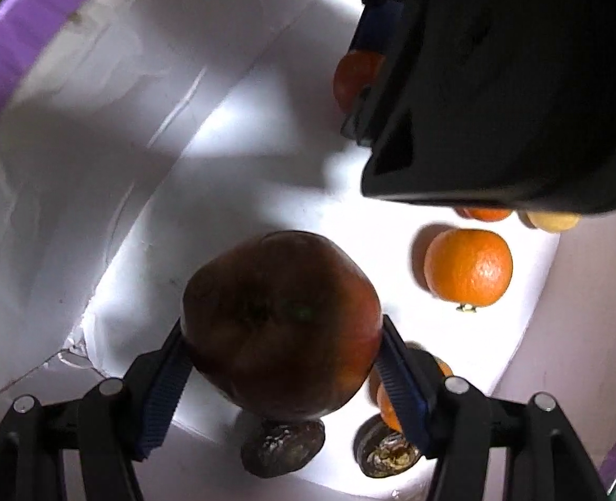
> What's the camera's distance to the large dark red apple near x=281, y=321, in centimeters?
About 8.2 cm.
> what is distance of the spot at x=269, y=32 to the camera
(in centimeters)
14.3 cm.
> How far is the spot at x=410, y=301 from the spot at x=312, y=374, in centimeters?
About 11.2 cm, straight-line.
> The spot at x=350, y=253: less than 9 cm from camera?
no
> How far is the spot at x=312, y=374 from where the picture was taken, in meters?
It's 0.082 m away.
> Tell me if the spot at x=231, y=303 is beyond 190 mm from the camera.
no
